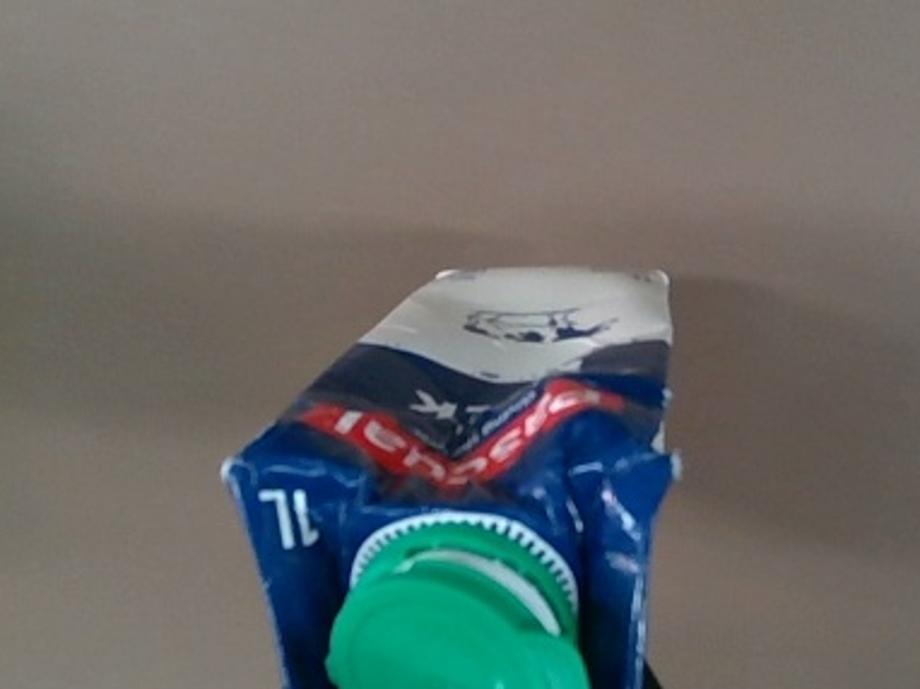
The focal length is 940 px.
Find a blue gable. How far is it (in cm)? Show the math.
Pixel: (473, 449)
Edges: (266, 592), (646, 592)
Span in pixels = 646 - 266 = 380 px
Physical span ≈ 4.8 cm
Distance from the camera = focal length * physical span / span in pixels = 940 * 4.8 / 380 = 11.9 cm
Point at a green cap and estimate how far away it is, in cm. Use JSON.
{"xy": [458, 678], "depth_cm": 11.0}
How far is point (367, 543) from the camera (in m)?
0.11
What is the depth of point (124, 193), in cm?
37.7
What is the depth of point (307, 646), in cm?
12.0
